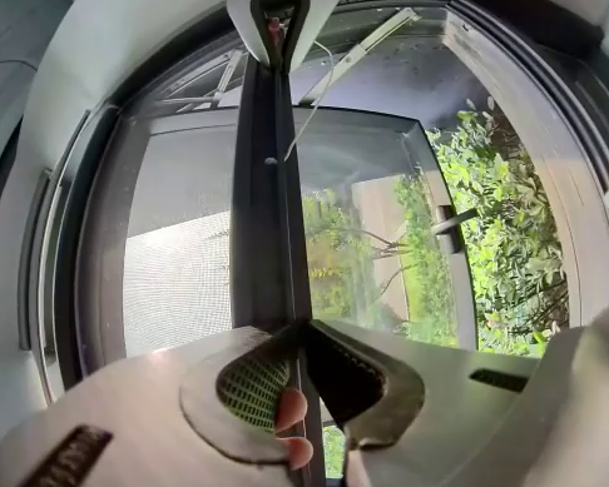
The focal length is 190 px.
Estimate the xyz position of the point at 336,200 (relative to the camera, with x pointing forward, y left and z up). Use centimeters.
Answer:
(41.6, -7.2, 9.6)

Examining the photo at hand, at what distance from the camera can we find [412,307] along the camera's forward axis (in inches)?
15.38

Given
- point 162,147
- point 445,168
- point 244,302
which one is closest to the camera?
point 244,302

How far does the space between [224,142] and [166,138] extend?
16.9 cm

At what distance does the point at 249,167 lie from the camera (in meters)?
0.125

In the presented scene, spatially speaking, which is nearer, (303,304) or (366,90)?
(303,304)

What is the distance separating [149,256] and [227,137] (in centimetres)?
33.0

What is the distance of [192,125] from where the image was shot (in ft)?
1.269

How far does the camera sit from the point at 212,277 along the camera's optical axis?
1.101 ft

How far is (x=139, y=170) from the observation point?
35.2cm

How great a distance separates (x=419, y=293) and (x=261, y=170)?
437mm

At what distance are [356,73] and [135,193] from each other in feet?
2.053

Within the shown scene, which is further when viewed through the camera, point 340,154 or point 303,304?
point 340,154

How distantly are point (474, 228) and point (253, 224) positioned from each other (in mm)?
656

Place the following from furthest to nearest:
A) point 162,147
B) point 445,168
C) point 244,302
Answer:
point 445,168, point 162,147, point 244,302

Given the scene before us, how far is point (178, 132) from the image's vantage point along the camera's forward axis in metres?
0.394

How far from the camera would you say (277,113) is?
0.135m

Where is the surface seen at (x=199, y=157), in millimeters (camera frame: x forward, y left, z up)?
(388, 249, 202)

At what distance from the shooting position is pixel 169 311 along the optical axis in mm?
308

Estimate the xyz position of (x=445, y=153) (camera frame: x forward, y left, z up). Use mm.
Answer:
(519, -485, 300)

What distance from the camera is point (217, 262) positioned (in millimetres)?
343

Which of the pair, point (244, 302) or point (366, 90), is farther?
point (366, 90)

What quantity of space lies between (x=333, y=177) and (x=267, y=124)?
31.9cm
